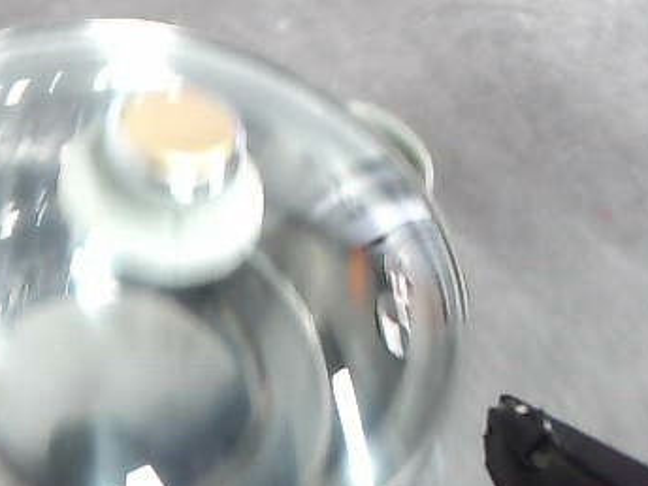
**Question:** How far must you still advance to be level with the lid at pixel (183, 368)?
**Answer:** 10.8 inches

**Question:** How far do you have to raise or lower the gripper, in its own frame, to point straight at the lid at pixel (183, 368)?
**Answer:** Down by 5.3 inches

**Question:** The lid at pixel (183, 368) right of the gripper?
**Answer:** No

